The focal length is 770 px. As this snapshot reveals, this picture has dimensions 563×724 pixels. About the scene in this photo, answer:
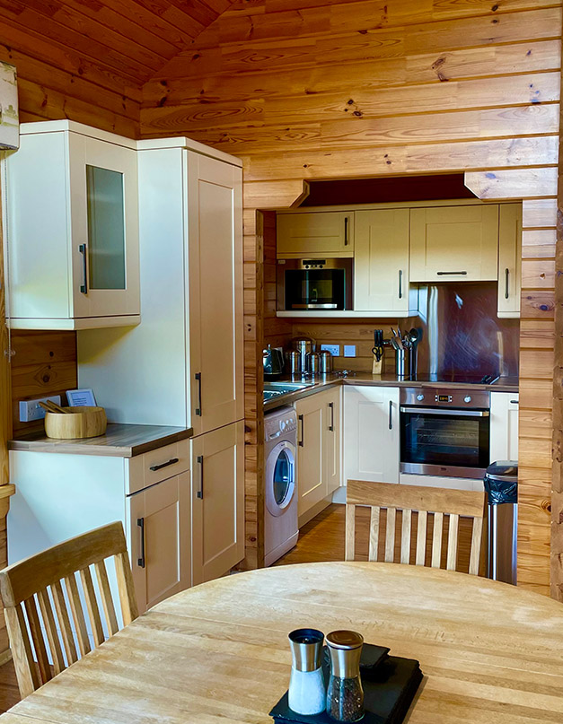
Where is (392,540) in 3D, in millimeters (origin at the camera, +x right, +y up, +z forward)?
(342, -548, 2377)

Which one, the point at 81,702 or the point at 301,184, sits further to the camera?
the point at 301,184

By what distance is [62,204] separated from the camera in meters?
3.03

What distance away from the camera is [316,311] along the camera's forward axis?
5633 millimetres

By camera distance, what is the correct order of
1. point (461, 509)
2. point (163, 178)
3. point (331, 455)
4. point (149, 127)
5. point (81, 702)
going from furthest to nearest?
1. point (331, 455)
2. point (149, 127)
3. point (163, 178)
4. point (461, 509)
5. point (81, 702)

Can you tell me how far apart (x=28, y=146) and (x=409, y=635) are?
2371 mm

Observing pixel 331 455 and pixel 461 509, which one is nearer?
pixel 461 509

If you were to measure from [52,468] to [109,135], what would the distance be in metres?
1.41

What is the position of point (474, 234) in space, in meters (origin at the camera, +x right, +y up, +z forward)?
(1.31, 0.87, 5.25)

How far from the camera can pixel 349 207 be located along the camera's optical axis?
5520 mm

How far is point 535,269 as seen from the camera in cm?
346

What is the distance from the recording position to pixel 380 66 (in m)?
3.64

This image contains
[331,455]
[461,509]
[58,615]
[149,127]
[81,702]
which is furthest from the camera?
[331,455]

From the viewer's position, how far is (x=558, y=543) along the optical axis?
136 inches

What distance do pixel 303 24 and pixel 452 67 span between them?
30.0 inches

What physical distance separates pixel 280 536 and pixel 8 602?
298cm

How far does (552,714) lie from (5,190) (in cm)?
269

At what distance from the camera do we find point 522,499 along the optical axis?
3539 mm

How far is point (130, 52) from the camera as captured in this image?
3739 millimetres

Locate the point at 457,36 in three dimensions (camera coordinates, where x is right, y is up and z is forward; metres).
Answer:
(0.80, 1.48, 3.51)

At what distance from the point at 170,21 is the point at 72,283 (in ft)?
4.95

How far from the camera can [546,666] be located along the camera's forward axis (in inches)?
59.9

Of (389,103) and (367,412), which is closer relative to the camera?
(389,103)
